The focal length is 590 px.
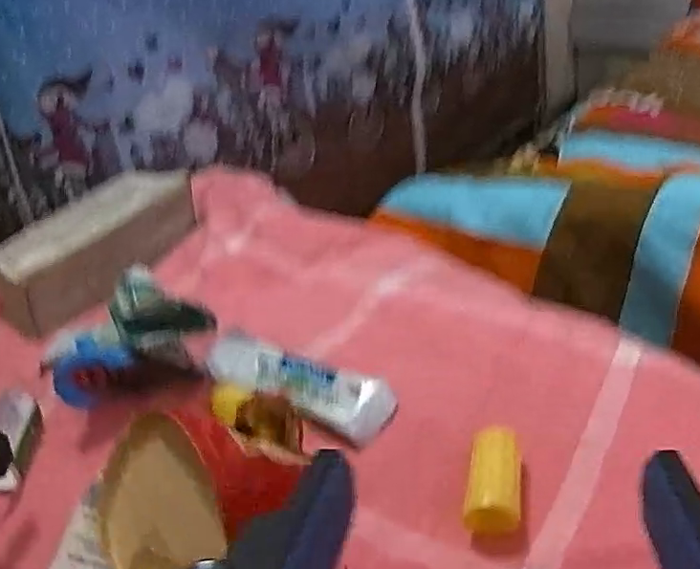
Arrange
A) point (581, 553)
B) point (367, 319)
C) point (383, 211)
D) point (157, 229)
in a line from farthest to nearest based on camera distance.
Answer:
1. point (383, 211)
2. point (157, 229)
3. point (367, 319)
4. point (581, 553)

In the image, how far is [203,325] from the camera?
0.210 meters

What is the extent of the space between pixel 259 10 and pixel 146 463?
33.42 inches

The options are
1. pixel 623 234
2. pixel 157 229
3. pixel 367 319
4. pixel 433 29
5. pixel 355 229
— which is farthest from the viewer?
pixel 433 29

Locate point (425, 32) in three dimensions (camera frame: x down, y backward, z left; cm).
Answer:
(-51.9, -113.3, -13.4)

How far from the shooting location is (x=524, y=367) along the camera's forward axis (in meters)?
0.198

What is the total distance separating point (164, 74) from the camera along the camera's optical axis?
0.773m

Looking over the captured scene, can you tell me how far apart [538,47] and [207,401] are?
163.8cm

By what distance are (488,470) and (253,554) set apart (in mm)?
88

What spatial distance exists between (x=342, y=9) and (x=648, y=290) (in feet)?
2.555

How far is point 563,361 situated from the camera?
19.8 centimetres

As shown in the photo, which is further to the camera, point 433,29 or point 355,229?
point 433,29

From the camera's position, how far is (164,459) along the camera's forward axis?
0.146m

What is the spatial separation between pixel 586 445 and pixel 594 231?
11.89 inches

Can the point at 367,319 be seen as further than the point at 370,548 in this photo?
Yes

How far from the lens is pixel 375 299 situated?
25.0cm

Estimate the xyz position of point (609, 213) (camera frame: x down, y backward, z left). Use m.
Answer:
(-0.057, -0.425, -0.200)

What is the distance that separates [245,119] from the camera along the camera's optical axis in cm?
89.3

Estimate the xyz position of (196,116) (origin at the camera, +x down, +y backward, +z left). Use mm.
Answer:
(-245, -830, 235)

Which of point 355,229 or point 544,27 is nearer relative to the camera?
point 355,229

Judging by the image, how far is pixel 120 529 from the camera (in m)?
0.145

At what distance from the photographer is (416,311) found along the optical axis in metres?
0.237

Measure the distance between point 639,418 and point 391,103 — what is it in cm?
103.3
